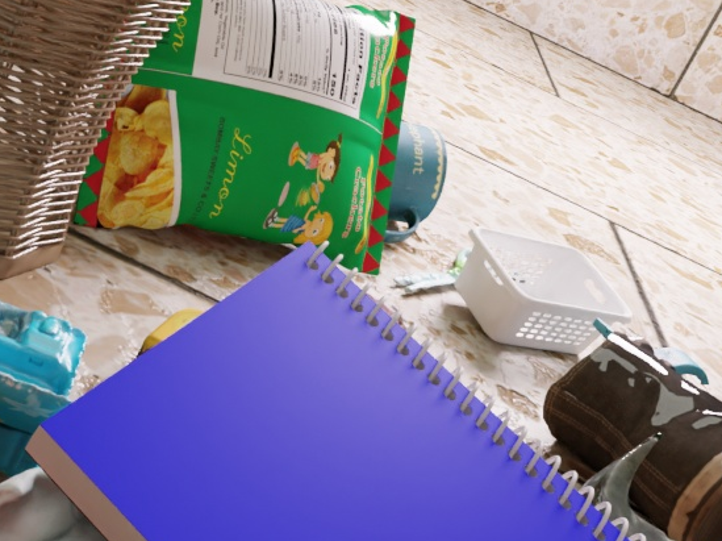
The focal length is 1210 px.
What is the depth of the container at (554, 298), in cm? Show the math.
Edge pixels: (456, 278), (632, 317)
True size ~ 13.5 cm
Size in pixels = sqrt((632 - 456)**2 + (317 - 278)**2) = 180 px
Distance = focal length * true size / size in pixels = 1210 * 13.5 / 180 = 90.8 cm
